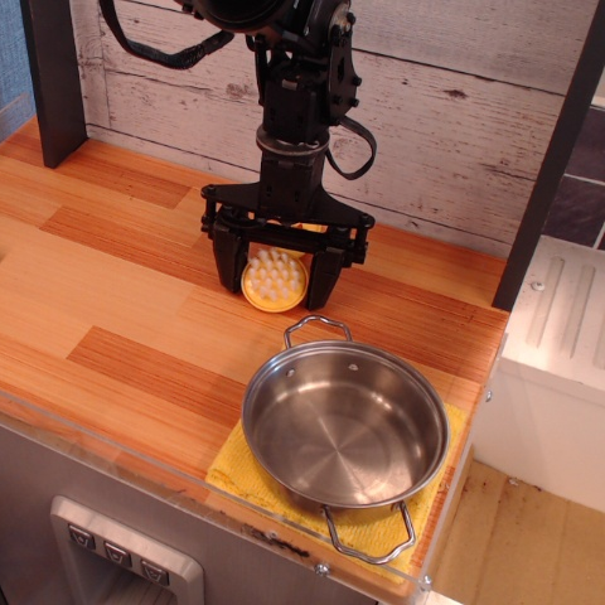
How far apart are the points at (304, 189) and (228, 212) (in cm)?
5.4
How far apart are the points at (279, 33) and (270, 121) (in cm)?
7.8
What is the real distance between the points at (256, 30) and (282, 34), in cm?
3.3
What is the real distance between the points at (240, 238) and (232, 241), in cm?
1.4
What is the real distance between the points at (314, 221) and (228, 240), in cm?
5.4
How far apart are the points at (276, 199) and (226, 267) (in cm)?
6.1
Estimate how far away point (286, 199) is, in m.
0.432
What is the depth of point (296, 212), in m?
0.435
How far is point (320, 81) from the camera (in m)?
0.392
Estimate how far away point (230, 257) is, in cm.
46.8
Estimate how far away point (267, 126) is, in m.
0.410
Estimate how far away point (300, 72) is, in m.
0.399
